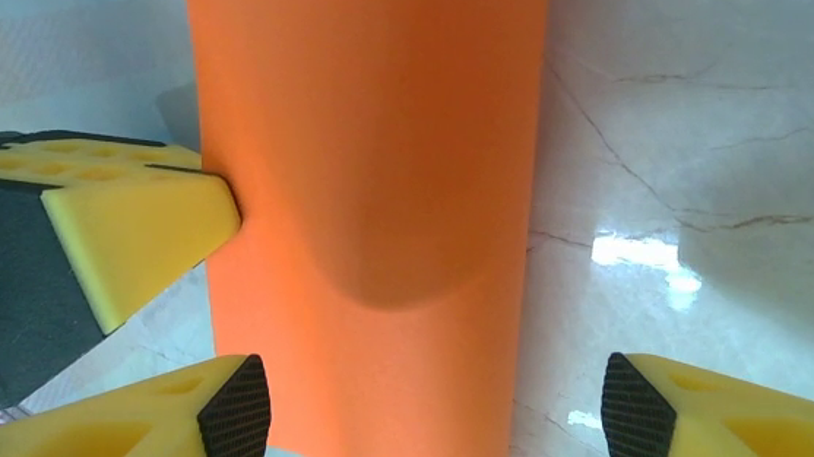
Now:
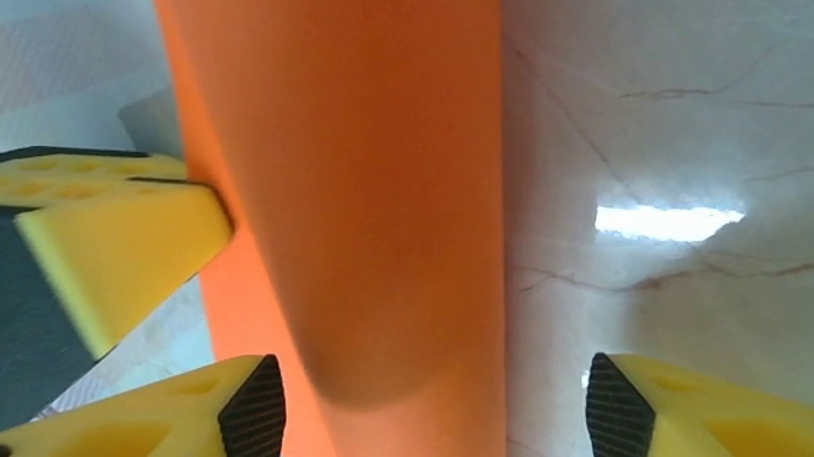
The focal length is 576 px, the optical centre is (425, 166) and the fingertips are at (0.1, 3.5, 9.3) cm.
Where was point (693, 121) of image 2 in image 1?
[671, 101]
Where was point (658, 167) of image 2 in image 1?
[642, 138]
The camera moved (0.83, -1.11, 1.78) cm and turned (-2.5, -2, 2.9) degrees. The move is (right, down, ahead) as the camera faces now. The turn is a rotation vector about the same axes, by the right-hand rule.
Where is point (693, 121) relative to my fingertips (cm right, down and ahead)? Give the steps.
Same point in image 1: (671, 101)
Lens distortion: small
Without the rotation = (671, 101) rotated by (2.5, 2, -2.9) degrees = (692, 61)
Shift in y = 61 - 121 = -60 px
Pixels from centre = 61 - 166 = -105 px
Depth = (focal length * move down - pixels from centre * move ahead) / shift = (576 * (-1.11) - (-105) * 1.78) / (-60) = (-639.36 - (-186.9)) / (-60) = -452.46 / (-60) = 7.5 cm
Right of the camera = (x - centre x) * depth / focal length = (693 - 425) * 7.5 / 576 = 3.5 cm
Down from the camera = (y - centre y) * depth / focal length = (121 - 166) * 7.5 / 576 = -0.6 cm
Offset = (right, down, depth) - fingertips = (3.5, -0.6, 7.5) - (0.1, 3.5, 9.3) = (3.4, -4.1, -1.8) cm
Would closing now pinch that exact spot? no
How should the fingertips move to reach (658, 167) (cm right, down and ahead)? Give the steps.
Same point in image 1: (642, 138)
Lens distortion: small
Without the rotation = (642, 138) rotated by (2.5, 2, -2.9) degrees = (664, 101)
Shift in y = 101 - 167 = -66 px
Pixels from centre = 101 - 166 = -65 px
Depth = (focal length * move down - pixels from centre * move ahead) / shift = (576 * (-1.11) - (-65) * 1.78) / (-66) = (-639.36 - (-115.7)) / (-66) = -523.66 / (-66) = 7.9 cm
Right of the camera = (x - centre x) * depth / focal length = (658 - 425) * 7.9 / 576 = 3.2 cm
Down from the camera = (y - centre y) * depth / focal length = (167 - 166) * 7.9 / 576 = 0.0 cm
Offset = (right, down, depth) - fingertips = (3.2, 0.0, 7.9) - (0.1, 3.5, 9.3) = (3.1, -3.5, -1.4) cm
Would closing now pinch that exact spot? no
